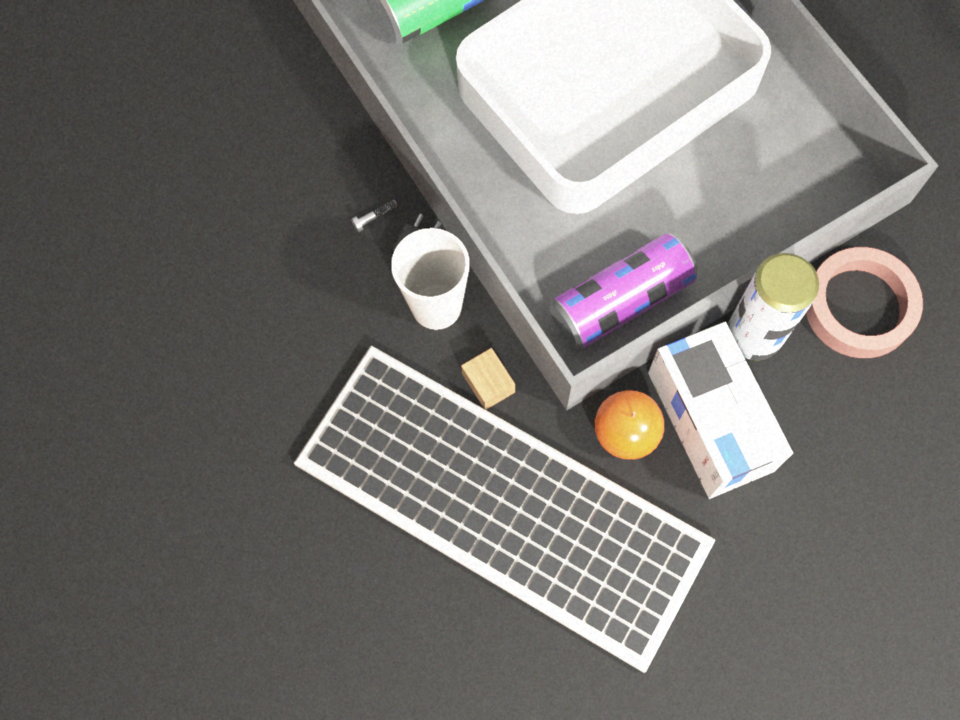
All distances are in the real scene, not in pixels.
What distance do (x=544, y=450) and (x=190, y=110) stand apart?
505 mm

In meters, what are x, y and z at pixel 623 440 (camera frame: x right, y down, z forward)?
(0.125, 0.070, 0.985)

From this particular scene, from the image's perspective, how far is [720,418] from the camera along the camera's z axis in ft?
3.18

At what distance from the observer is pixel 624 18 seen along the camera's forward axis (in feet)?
3.85

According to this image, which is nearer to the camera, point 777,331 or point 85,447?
point 777,331

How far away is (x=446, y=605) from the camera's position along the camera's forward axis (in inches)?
39.04

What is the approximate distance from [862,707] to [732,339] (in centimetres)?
33.0

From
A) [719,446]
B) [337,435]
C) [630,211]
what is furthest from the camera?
[630,211]

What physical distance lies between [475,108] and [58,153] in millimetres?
422

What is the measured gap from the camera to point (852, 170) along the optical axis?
1116 millimetres

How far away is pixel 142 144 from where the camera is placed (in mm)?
1142

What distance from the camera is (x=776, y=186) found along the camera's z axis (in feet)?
3.65

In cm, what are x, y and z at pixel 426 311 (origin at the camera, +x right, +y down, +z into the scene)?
(-4.8, -4.3, 101.3)

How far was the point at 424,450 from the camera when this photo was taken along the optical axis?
1.02 metres

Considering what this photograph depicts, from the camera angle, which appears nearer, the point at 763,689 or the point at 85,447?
the point at 763,689

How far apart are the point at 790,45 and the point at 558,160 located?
263 millimetres

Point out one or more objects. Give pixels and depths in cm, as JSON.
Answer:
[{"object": "bin", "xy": [606, 86], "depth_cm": 114.8}, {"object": "can", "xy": [773, 305], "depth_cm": 93.6}]

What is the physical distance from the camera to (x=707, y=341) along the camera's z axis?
0.99m
